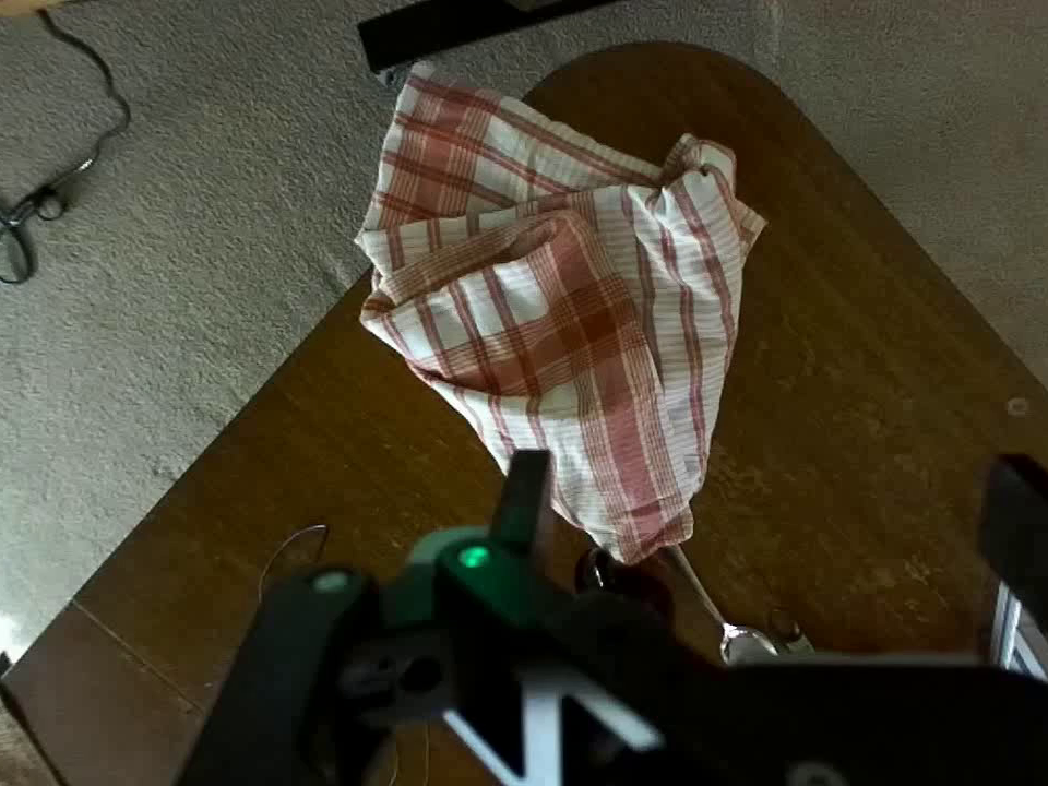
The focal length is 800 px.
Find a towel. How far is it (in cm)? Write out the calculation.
Pixel: (555, 249)
Endpoints: (372, 271), (726, 367)
Apparent span = √((726 - 372)² + (367 - 271)²) = 367 px
True span ≈ 26.7 cm
Distance = focal length × true span / apparent span = 800 × 26.7 / 367 = 58.2 cm
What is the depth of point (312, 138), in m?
1.362
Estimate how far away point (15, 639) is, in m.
1.788
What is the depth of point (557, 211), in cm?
55.7
